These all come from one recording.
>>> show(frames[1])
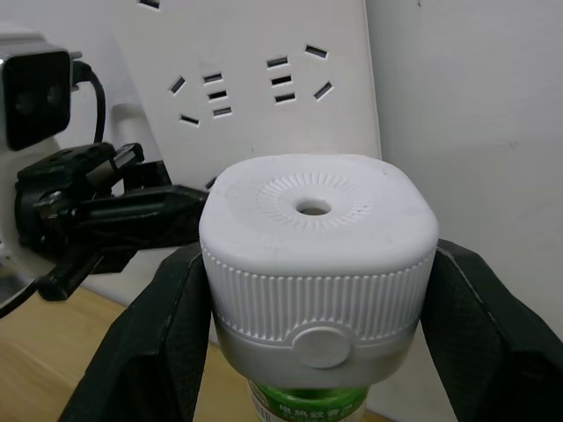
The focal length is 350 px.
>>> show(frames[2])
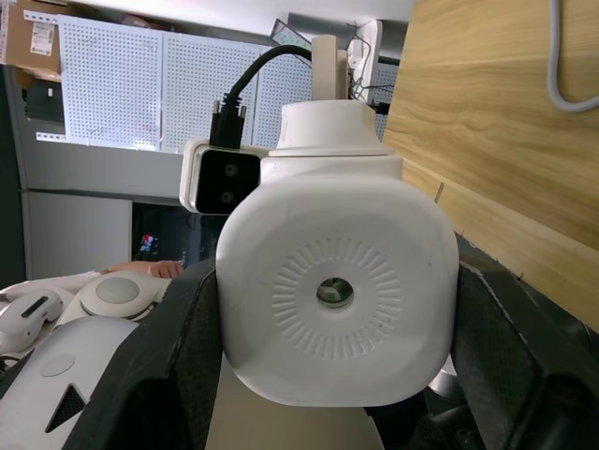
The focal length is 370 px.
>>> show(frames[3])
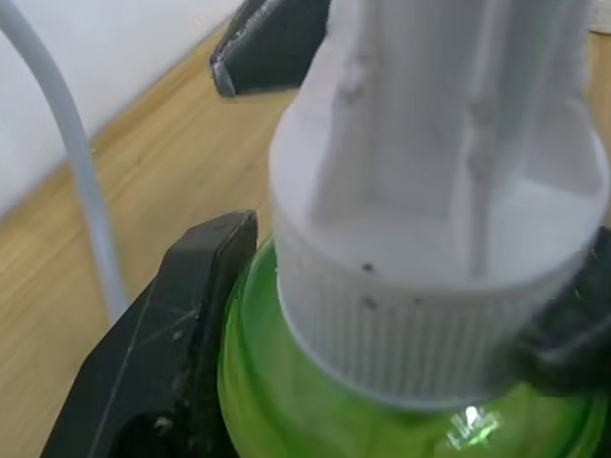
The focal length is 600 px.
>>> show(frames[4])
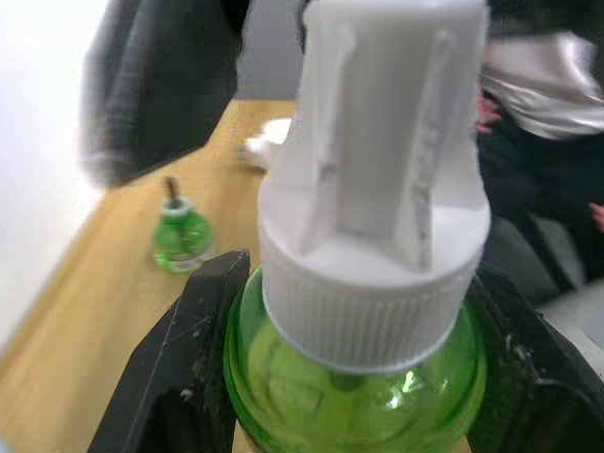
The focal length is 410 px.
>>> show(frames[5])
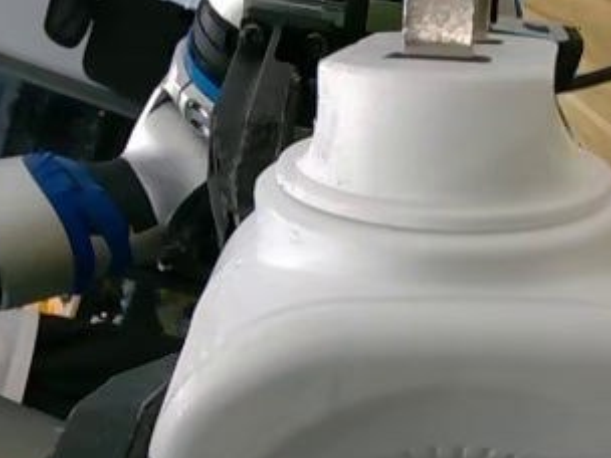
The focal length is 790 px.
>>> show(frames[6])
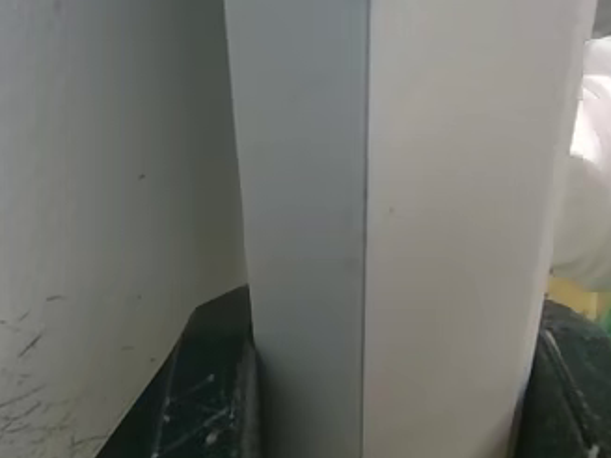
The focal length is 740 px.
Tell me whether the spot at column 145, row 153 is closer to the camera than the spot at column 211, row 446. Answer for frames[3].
No

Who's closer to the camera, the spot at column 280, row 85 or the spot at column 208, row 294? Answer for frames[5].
That's the spot at column 208, row 294.

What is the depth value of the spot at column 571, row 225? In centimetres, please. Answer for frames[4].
It's about 80.9cm away.

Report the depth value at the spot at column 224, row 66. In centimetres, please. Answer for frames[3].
About 7.5cm.

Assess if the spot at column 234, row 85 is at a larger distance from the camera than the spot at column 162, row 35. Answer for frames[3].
No

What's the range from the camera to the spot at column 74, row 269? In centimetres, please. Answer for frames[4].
I'd say 31.9cm.

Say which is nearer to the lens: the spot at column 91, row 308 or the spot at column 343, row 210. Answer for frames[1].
The closer one is the spot at column 343, row 210.

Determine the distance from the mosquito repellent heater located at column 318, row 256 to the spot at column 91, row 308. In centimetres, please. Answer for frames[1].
I get 49.5cm.

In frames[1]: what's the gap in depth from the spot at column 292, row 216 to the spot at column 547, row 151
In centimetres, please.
Just about 6.9cm.

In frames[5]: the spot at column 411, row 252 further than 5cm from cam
Yes

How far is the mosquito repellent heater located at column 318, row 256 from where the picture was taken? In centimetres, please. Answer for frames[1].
Its depth is about 6.7cm.

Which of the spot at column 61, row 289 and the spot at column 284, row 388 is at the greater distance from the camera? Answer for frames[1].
The spot at column 61, row 289 is deeper.

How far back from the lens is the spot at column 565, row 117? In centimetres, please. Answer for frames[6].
Around 6.3cm.

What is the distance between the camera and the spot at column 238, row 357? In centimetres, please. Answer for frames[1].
Maybe 8.1cm.

